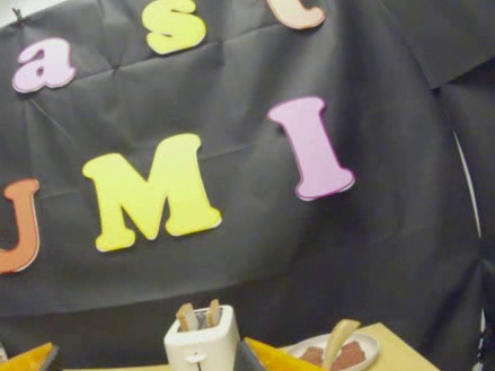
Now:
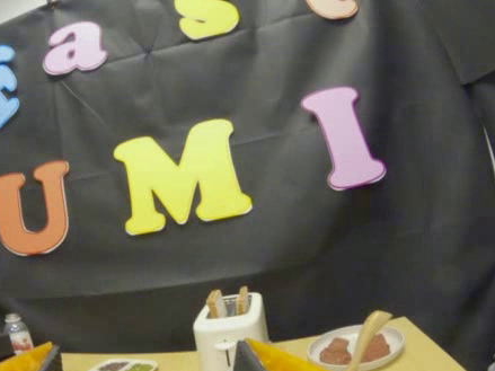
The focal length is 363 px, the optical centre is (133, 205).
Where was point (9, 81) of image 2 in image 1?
out of view
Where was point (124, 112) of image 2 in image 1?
[92, 128]
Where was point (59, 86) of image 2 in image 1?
[28, 104]
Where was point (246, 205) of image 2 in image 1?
[215, 219]
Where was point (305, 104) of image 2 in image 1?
[271, 115]
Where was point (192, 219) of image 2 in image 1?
[161, 234]
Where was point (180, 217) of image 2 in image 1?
[150, 232]
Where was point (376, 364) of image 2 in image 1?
out of view
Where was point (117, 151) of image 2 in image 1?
[86, 168]
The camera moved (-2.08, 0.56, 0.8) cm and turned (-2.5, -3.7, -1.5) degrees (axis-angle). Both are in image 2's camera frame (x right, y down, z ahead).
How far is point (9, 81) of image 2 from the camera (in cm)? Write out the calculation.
Match in image 1: out of view, so can't triangulate
Estimated depth ≈ 119.2 cm
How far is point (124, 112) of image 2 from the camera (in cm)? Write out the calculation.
Match in image 1: (92, 128)
Lens distortion: too large to triangulate
Estimated depth ≈ 105.8 cm
